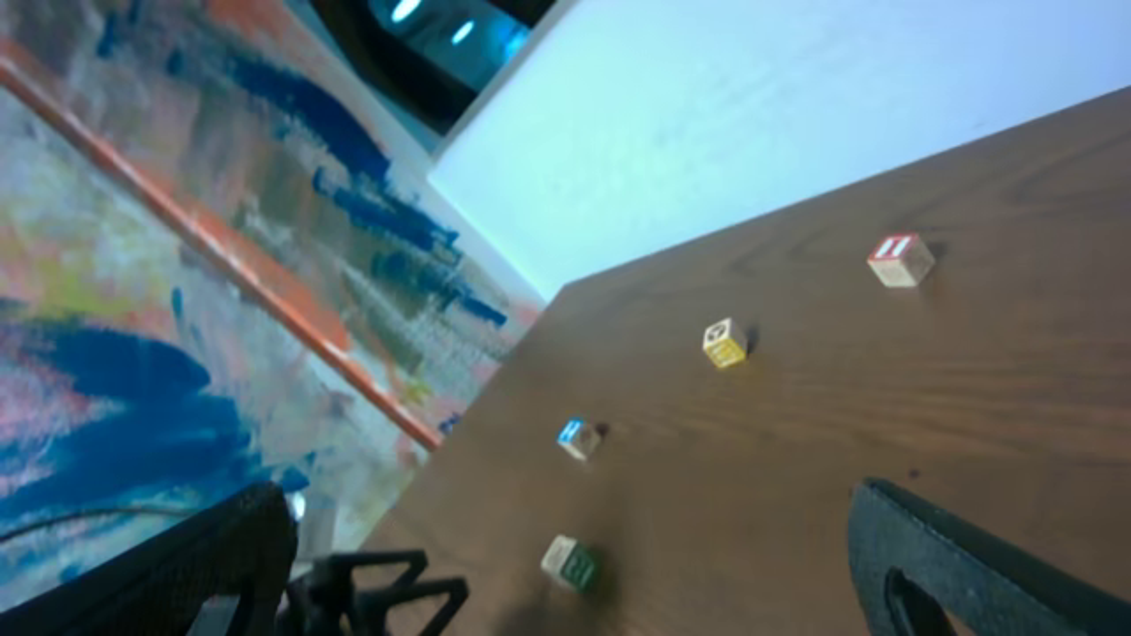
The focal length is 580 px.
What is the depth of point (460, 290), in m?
1.309
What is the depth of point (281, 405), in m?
1.103
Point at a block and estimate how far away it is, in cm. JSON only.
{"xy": [902, 258], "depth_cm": 43.6}
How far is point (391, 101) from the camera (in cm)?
123.0
